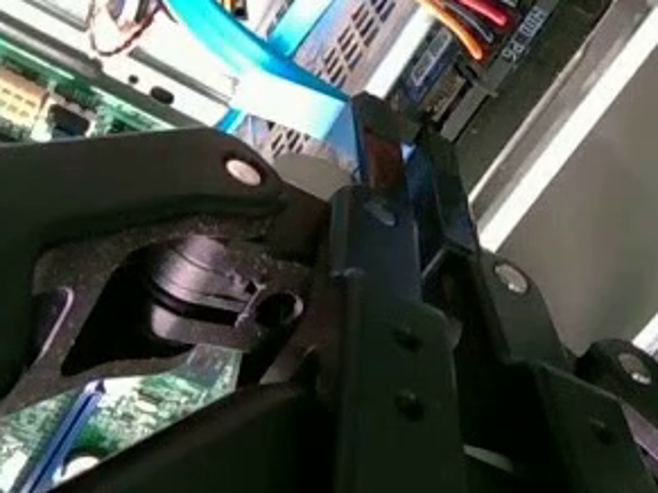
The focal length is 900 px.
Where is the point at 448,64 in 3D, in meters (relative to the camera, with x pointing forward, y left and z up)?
(0.177, -0.024, 0.036)

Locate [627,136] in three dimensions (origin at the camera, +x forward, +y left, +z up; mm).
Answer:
(270, -90, 33)

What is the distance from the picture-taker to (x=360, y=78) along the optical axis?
7.50 inches

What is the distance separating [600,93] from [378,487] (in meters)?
0.129

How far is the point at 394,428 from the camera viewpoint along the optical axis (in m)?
0.081

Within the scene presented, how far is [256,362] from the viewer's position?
0.379ft

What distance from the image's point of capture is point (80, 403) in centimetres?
37.4

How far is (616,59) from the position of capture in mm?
177

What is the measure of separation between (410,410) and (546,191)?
226mm

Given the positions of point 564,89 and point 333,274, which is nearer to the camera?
point 333,274

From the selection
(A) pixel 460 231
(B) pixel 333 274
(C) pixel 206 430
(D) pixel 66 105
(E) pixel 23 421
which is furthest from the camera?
(E) pixel 23 421

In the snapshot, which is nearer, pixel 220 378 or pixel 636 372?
pixel 636 372

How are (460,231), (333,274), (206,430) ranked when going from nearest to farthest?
(206,430), (333,274), (460,231)

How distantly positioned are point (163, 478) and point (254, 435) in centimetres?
1.2

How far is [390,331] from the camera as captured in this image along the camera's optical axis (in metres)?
0.094

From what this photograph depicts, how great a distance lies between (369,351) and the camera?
9.0 cm

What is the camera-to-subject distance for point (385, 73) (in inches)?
7.11

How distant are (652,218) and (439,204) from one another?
0.407ft

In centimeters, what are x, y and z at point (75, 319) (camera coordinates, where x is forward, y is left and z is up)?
(9.7, 2.7, -0.8)

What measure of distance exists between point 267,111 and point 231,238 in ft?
0.170

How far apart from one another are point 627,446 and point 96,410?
0.318m

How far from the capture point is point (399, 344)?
9.4cm

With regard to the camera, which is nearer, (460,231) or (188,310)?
(188,310)
